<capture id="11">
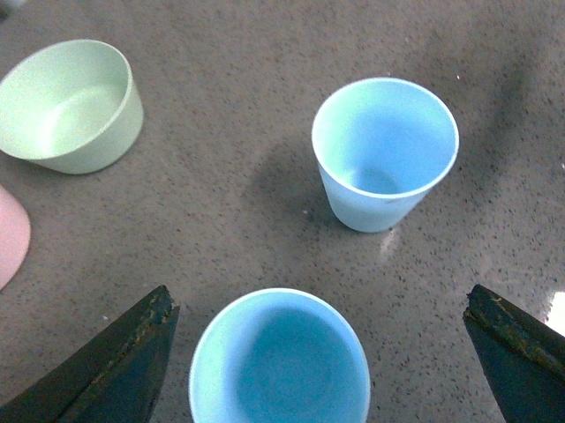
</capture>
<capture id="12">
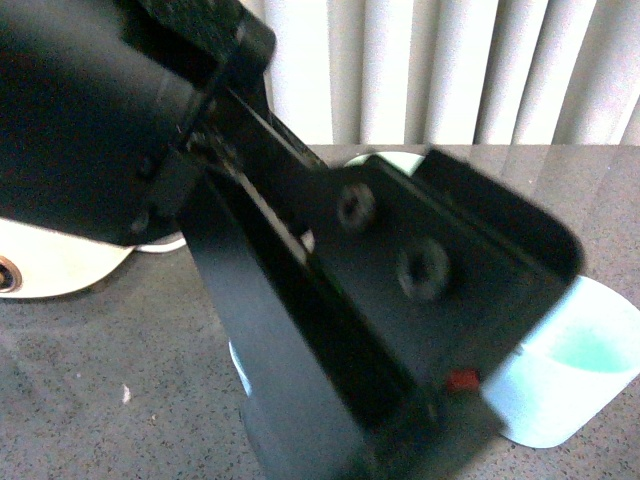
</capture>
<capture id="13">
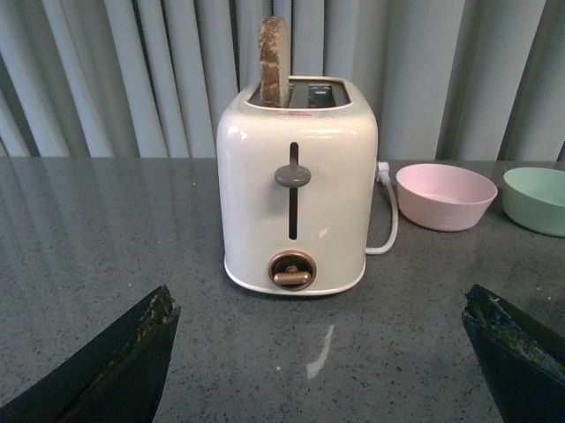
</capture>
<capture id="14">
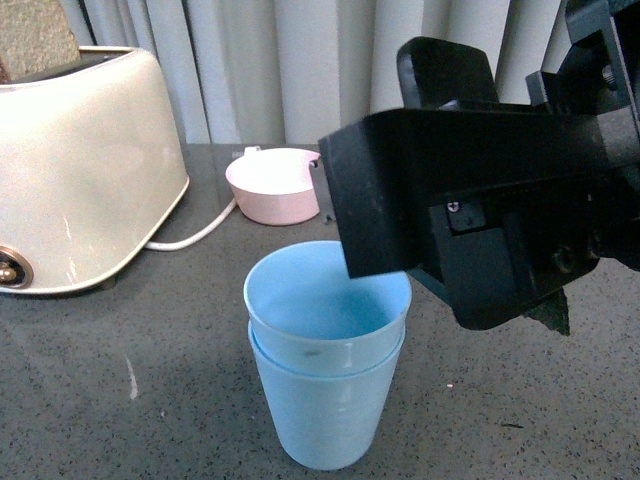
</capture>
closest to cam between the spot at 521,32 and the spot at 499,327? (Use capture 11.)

the spot at 499,327

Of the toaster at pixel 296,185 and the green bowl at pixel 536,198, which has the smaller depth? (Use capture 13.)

the toaster

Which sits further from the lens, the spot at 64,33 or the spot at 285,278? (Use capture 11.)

the spot at 64,33

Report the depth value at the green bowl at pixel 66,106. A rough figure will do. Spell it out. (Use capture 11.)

thirteen inches

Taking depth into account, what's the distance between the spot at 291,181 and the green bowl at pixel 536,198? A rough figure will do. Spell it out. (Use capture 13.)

thirteen inches

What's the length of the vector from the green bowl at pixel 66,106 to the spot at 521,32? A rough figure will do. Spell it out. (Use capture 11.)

sixteen inches

